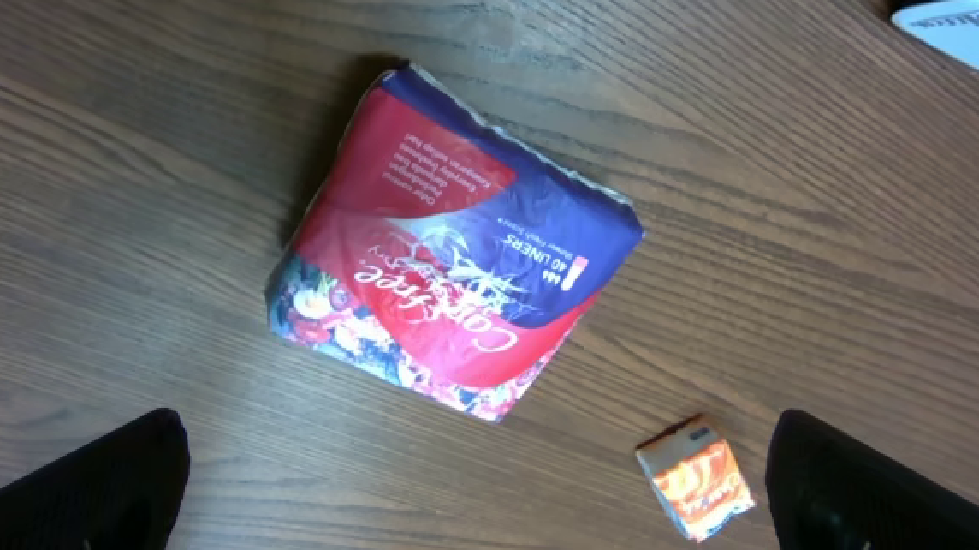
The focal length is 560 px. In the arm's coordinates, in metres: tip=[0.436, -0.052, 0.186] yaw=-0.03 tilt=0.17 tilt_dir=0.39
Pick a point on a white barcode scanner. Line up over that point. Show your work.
White barcode scanner: pixel (952, 12)
Where the gripper would land: (412, 204)
Error right in the image ≈ 0.238 m
Error up in the image ≈ 0.071 m
Image right, in the arm's axes = (cos(yaw), sin(yaw)) = (cos(-0.03), sin(-0.03)) = (1.000, -0.030)
Image up, in the arm's axes = (-sin(yaw), cos(yaw)) = (0.030, 1.000)
Move = error right * image right + error up * image up = 0.238 * (1.000, -0.030) + 0.071 * (0.030, 1.000) = (0.240, 0.064) m
New position = tip + move = (0.436, -0.052) + (0.240, 0.064) = (0.676, 0.012) m
Distance to move = sqrt(0.240^2 + 0.064^2) = 0.248 m
Already lined up (within 0.02 m)? 0.248 >= 0.02, so no
